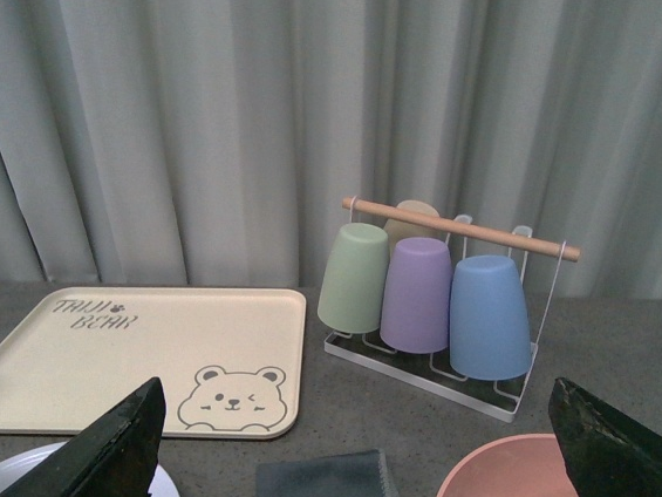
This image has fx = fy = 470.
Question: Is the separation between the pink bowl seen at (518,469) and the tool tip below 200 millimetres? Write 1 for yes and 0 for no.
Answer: 0

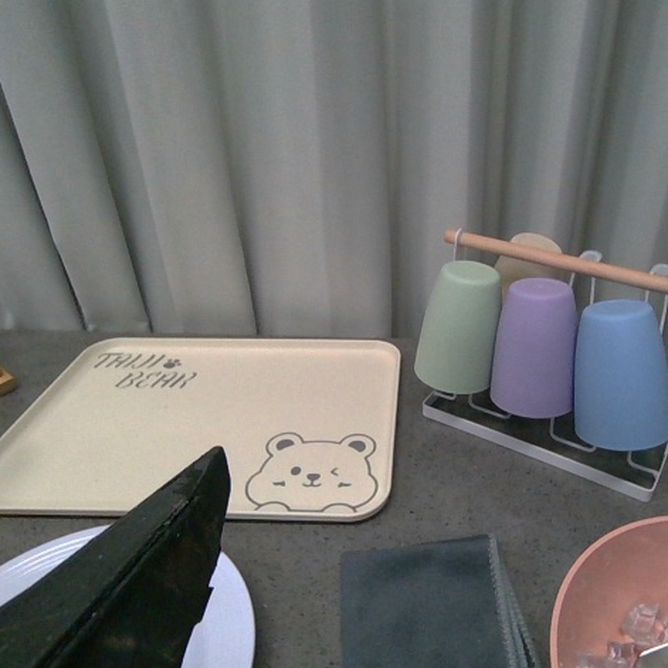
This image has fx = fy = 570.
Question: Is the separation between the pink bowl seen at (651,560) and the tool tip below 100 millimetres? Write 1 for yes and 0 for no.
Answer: 0

